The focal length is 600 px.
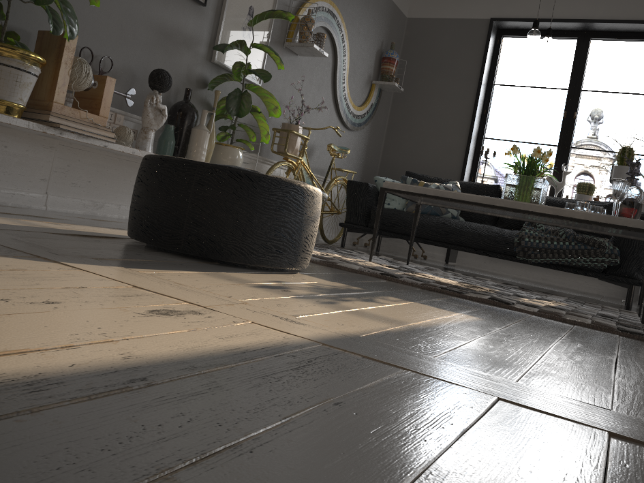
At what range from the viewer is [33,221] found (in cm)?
230

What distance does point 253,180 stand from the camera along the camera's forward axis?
2.05 m

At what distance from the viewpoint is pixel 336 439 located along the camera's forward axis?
648 mm

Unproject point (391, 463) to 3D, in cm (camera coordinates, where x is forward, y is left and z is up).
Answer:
(61, -7, -22)

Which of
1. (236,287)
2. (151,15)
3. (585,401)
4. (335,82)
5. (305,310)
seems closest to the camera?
(585,401)

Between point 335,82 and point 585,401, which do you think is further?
point 335,82

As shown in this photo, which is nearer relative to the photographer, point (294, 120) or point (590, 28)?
point (294, 120)

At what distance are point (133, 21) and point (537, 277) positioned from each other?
464 cm

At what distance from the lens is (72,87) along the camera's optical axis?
2.73m

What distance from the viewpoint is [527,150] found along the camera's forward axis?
35802 millimetres

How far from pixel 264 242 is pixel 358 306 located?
52cm

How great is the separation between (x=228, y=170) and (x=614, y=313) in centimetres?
242

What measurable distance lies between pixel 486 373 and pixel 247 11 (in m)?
3.57

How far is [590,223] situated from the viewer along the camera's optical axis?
119 inches

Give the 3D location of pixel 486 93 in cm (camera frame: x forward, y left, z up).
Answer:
(642, -178, 159)

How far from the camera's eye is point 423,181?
17.5 feet

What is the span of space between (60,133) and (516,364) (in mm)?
2197

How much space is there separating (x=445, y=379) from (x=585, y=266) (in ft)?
11.6

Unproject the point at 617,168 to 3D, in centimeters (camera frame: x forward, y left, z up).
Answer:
(561, -274, 68)

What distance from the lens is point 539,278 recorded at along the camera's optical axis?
6183 mm

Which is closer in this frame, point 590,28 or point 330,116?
point 330,116

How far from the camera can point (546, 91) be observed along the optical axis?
3546 centimetres

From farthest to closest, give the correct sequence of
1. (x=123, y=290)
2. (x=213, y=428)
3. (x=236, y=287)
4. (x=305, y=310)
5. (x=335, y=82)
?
(x=335, y=82), (x=236, y=287), (x=305, y=310), (x=123, y=290), (x=213, y=428)
